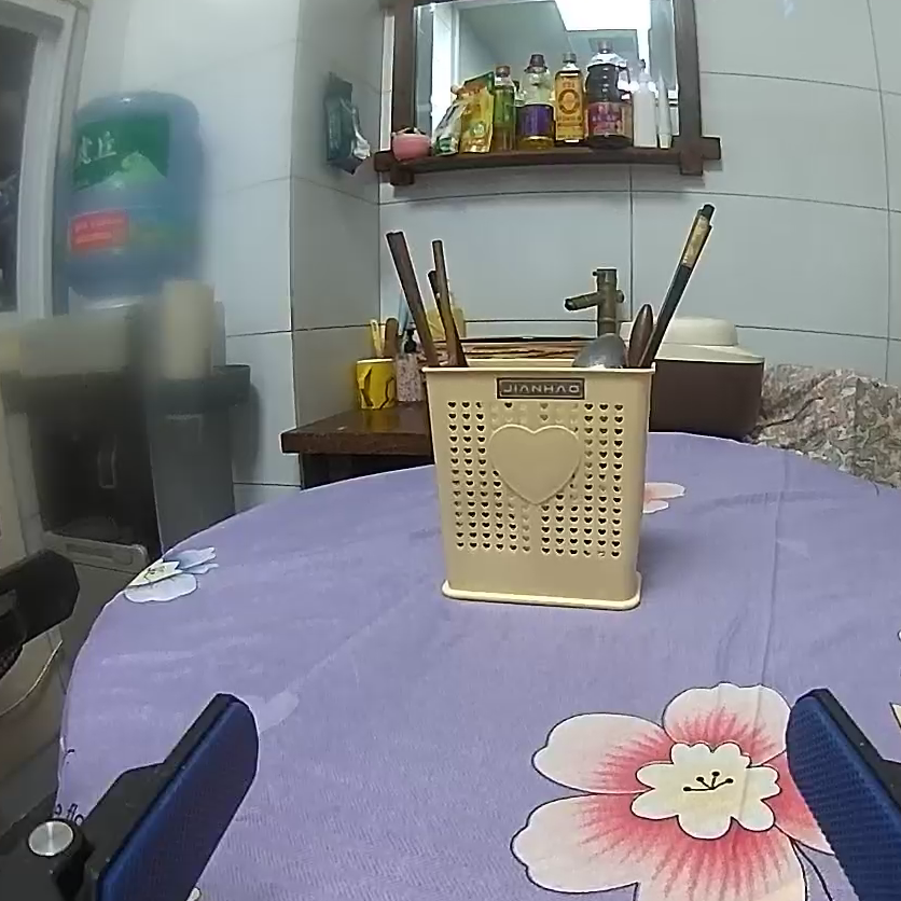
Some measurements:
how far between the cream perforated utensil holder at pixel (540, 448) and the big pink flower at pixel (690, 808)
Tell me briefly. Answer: Estimated: 23.0 cm.
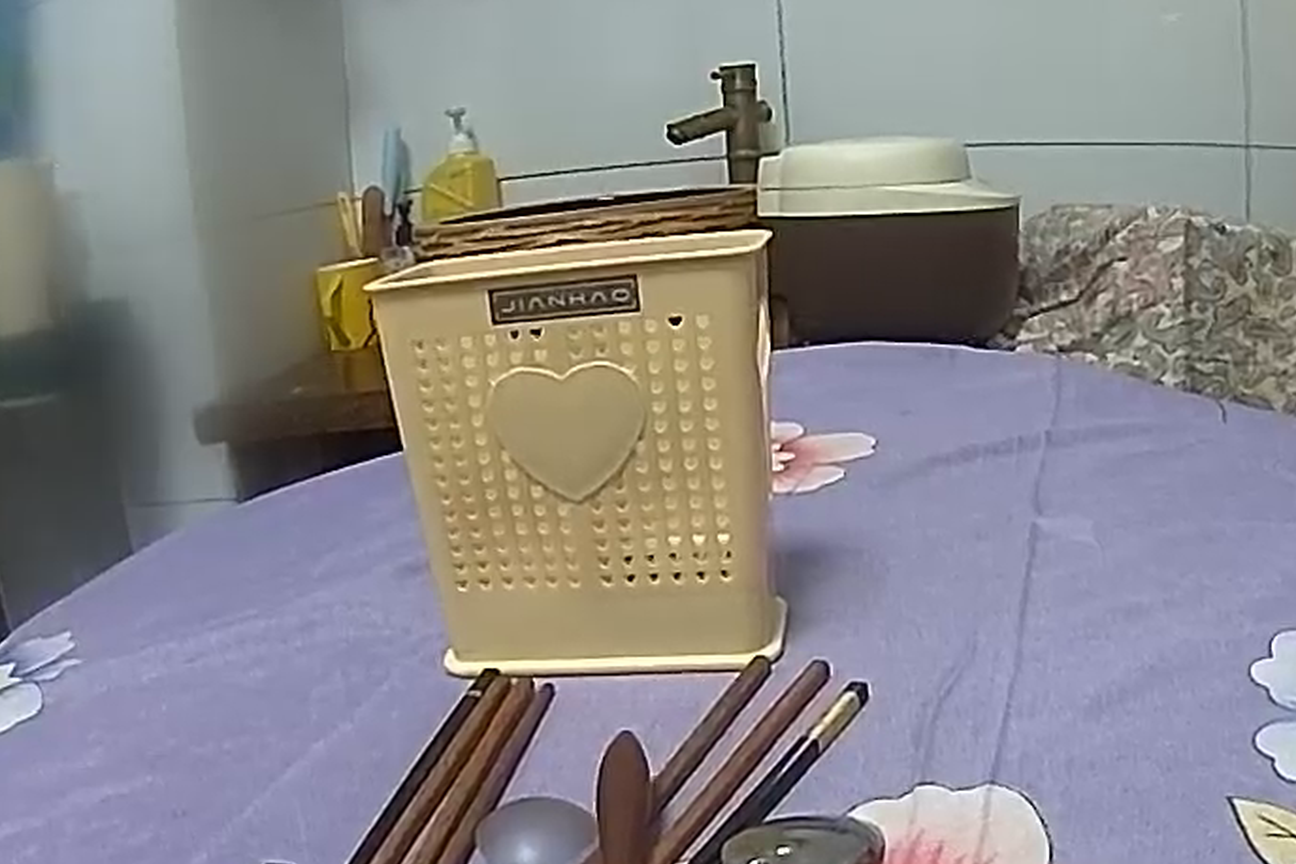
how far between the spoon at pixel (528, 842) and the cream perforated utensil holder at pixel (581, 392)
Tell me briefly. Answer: Estimated: 15.5 cm.
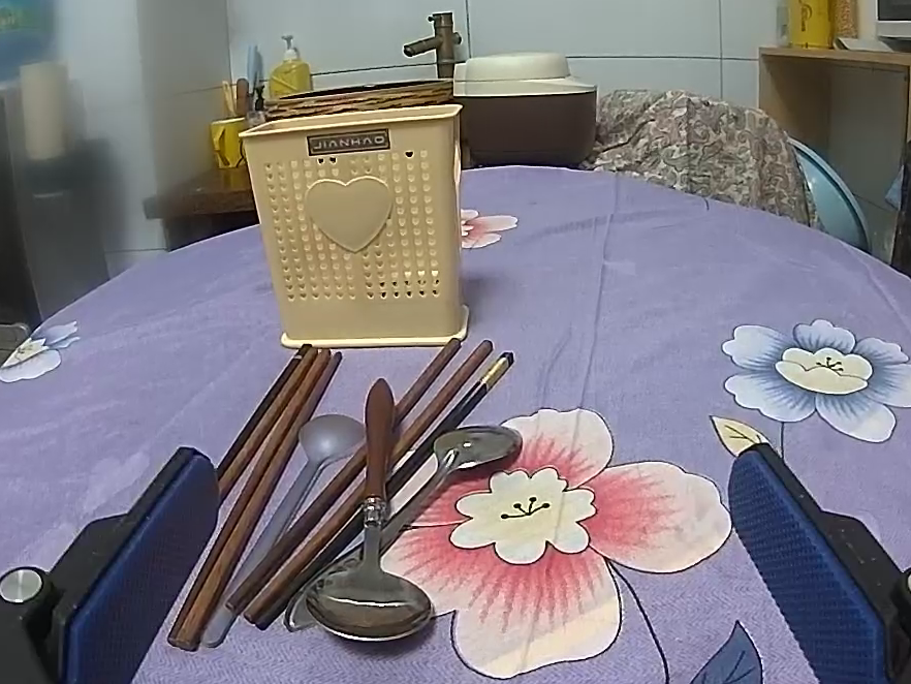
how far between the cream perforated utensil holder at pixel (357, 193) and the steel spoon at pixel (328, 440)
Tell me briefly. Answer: Estimated: 15.5 cm.
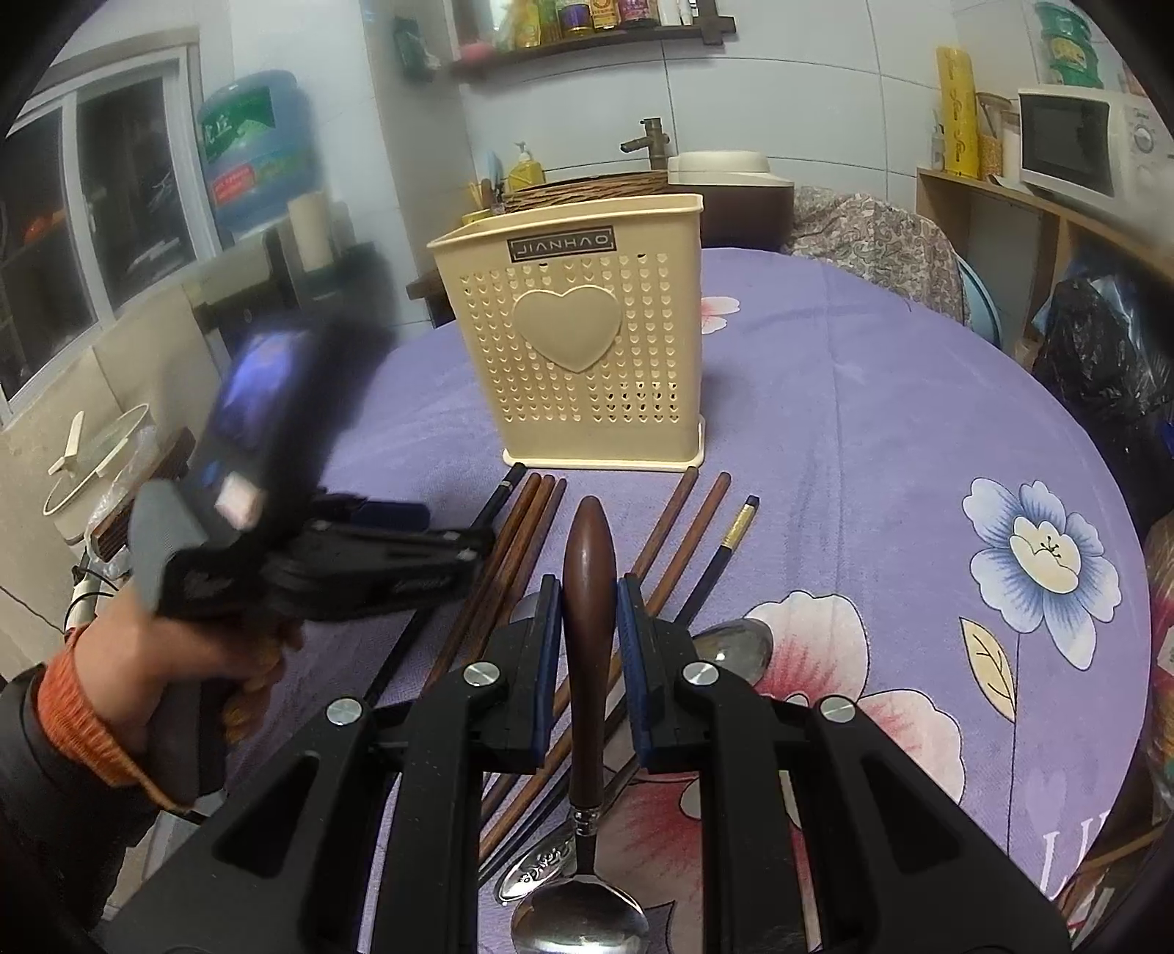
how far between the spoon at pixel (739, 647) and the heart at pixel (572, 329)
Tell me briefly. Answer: Estimated: 17.2 cm.
